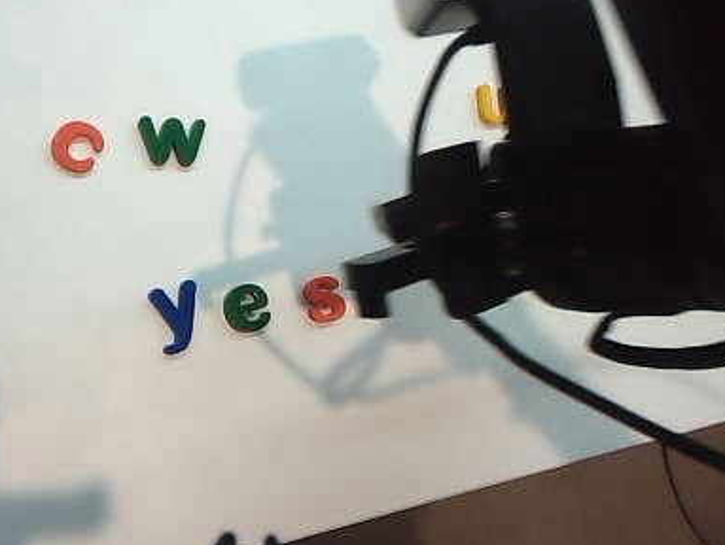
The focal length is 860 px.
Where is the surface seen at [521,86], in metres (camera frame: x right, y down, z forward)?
(0.050, -0.059, 0.271)

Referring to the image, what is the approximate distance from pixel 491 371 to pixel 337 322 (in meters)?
0.092

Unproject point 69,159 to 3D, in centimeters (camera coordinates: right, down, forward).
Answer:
(-13.7, -5.2, 39.4)

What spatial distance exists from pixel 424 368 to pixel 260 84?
0.565 ft

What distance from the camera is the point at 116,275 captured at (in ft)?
1.308

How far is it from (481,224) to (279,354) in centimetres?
17.9

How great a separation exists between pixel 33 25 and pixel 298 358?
8.09 inches

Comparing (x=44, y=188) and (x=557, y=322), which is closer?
(x=44, y=188)

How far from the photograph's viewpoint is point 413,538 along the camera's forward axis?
128.5 cm

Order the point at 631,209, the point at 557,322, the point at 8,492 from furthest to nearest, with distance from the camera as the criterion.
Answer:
the point at 557,322 > the point at 8,492 > the point at 631,209

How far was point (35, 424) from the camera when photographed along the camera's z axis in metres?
0.376

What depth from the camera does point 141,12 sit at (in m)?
0.422

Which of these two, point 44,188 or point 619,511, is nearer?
point 44,188

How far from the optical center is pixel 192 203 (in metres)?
0.418

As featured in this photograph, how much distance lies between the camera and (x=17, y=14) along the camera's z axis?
1.305 ft

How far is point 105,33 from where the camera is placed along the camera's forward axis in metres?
0.413

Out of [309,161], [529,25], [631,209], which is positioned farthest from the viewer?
[309,161]

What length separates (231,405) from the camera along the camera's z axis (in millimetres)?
412

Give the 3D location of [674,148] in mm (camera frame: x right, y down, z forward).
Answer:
(83, -33, 232)

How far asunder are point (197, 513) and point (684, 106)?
0.289 meters

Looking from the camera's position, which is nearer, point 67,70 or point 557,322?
point 67,70

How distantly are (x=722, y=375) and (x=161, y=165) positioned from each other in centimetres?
35.6

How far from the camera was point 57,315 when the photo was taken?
0.386m
